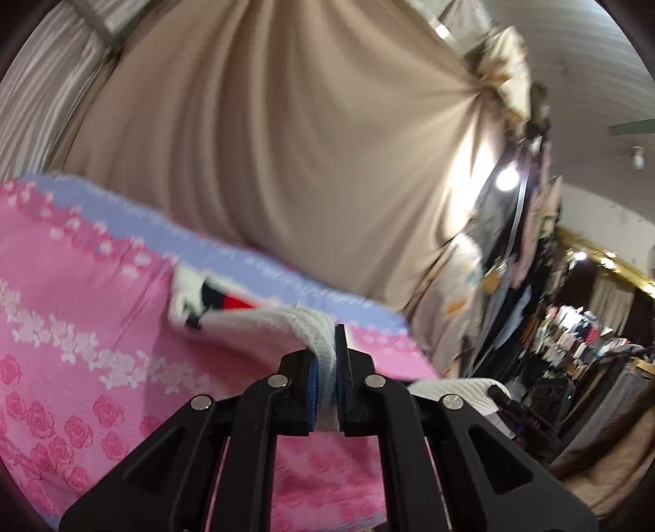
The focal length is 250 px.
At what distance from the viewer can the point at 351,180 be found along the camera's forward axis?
796 mm

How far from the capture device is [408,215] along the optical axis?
95.8 centimetres

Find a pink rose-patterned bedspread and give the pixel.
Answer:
(82,311)

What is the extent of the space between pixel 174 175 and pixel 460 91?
1149 mm

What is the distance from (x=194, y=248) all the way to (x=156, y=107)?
433mm

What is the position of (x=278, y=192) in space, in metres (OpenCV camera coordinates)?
(-0.143, -0.229, 0.727)

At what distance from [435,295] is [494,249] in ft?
1.231

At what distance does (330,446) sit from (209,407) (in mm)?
344

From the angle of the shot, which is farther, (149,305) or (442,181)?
(442,181)

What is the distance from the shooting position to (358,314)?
90.8 cm

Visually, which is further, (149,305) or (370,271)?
(370,271)

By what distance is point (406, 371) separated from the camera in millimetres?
738

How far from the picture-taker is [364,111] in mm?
692

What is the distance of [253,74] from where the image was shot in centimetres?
52.2

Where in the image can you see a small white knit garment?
(262, 323)

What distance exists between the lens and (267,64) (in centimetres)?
52.3

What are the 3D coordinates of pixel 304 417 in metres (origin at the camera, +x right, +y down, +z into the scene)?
(-0.007, 0.045, 0.067)

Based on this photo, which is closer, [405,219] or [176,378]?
[176,378]

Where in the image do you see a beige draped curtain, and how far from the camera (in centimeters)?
(287, 143), 66.1 centimeters

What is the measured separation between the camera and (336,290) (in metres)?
0.978
